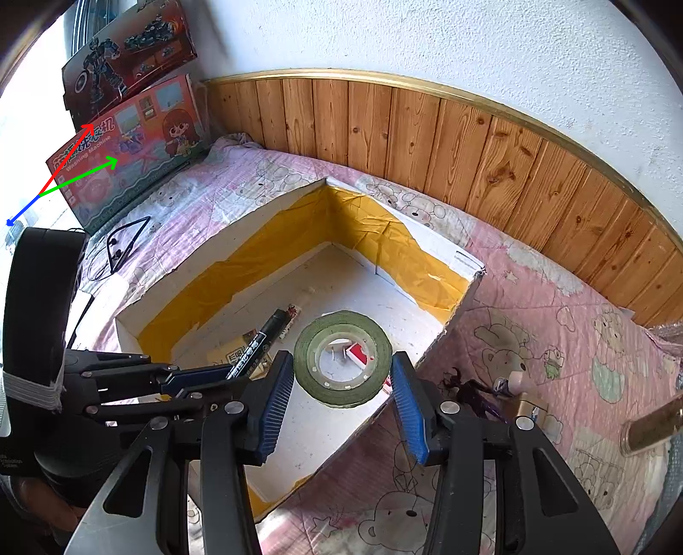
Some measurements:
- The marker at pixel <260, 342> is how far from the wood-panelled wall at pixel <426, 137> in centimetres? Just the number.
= 43.9
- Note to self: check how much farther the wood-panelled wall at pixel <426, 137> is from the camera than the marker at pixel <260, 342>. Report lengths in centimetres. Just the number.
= 22.6
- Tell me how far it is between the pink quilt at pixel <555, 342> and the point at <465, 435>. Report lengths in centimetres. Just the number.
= 37.1
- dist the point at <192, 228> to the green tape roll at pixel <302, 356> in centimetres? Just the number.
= 44.6
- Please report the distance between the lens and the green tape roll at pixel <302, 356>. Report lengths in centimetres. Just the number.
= 12.2
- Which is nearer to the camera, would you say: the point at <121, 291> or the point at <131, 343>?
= point at <131, 343>
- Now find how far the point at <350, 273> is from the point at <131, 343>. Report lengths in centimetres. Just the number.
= 29.2
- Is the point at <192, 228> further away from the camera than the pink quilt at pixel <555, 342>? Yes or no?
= Yes.
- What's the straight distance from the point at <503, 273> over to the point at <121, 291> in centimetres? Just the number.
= 66.0
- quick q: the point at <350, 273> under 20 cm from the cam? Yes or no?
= No.
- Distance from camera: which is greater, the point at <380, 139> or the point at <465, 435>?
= point at <380, 139>
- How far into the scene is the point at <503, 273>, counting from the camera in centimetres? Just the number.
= 37.0
